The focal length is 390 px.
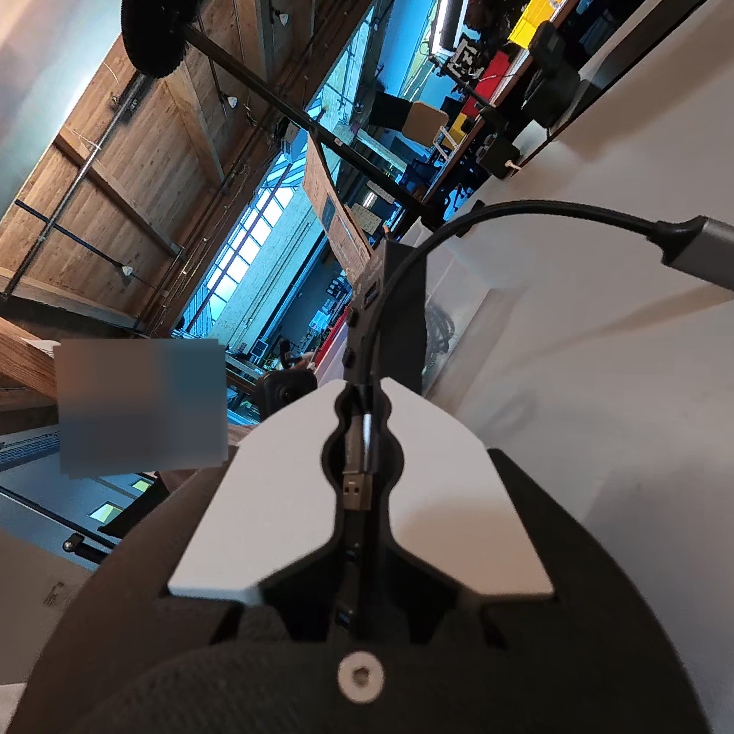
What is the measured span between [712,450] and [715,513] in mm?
22

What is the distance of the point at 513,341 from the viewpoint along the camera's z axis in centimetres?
30.5

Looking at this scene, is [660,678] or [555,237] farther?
[555,237]

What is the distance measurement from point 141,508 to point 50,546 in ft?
10.928

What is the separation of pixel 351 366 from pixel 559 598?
123 mm

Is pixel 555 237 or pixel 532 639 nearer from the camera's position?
pixel 532 639

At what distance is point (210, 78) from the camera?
4.946 metres

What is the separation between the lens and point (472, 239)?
647 millimetres

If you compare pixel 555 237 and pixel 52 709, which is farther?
pixel 555 237

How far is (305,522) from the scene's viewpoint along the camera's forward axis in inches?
2.91

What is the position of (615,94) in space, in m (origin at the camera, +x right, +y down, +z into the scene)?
(0.248, -0.268, 0.423)

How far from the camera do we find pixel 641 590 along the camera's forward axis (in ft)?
0.389

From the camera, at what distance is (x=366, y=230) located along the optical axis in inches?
159.42

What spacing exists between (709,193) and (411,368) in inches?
7.14

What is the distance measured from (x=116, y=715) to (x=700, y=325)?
0.211m

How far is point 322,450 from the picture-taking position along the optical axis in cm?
9.4

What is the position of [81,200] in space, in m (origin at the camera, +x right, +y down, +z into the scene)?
(-2.759, -1.585, 3.969)

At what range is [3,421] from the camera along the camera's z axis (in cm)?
443.5

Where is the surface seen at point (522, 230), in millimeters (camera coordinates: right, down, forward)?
(168, -144, 441)

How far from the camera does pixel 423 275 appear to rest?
159 mm

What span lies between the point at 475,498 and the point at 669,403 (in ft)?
0.388
